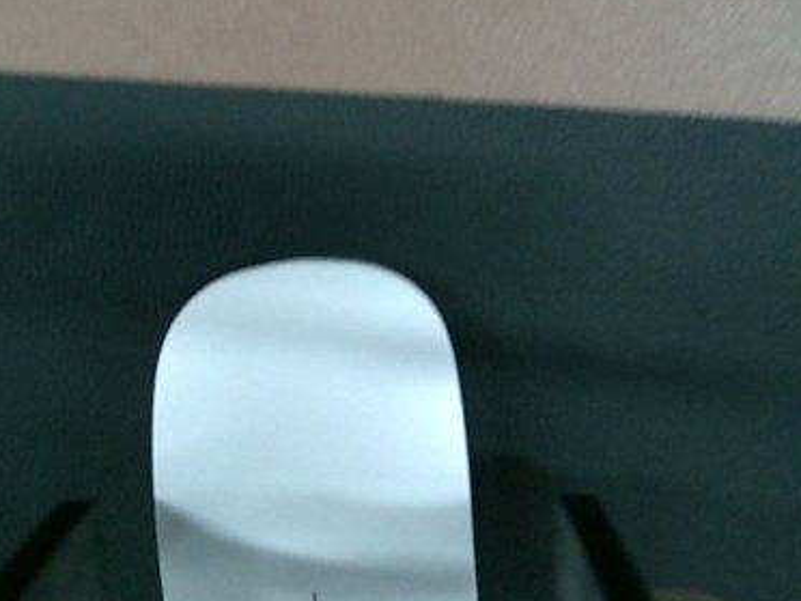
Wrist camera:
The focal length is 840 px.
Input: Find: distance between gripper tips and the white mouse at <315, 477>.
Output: 1.1 centimeters.
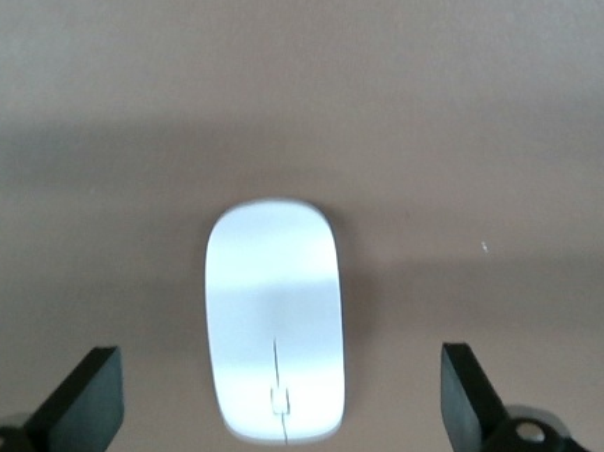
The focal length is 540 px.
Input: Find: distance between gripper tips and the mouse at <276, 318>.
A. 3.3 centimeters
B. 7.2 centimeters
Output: B
